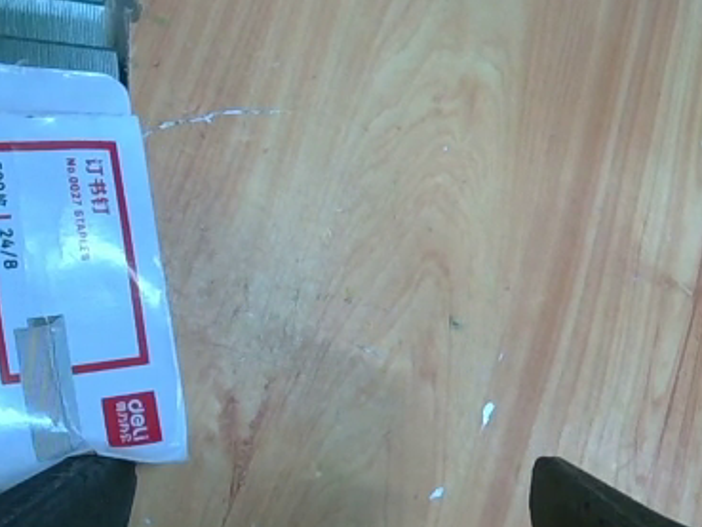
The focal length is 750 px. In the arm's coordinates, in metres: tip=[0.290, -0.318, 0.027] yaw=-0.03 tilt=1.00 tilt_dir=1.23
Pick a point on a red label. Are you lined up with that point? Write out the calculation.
Red label: pixel (134, 423)
Going straight down, the gripper lands at: (279, 457)
Gap right in the picture ≈ -0.036 m
Gap up in the picture ≈ 0.007 m
Picture right, in the arm's axes = (cos(yaw), sin(yaw)) = (cos(-0.03), sin(-0.03)) = (1.000, -0.030)
Picture up, in the arm's axes = (-sin(yaw), cos(yaw)) = (0.030, 1.000)
Move = gap right × picture right + gap up × picture up = -0.036 × (1.000, -0.030) + 0.007 × (0.030, 1.000) = (-0.036, 0.008) m
New position = tip + move = (0.290, -0.318) + (-0.036, 0.008) = (0.254, -0.310) m
Distance to move = √((-0.036)² + 0.008²) = 0.037 m
Lined up (within 0.02 m)? 0.037 ≥ 0.02, so no
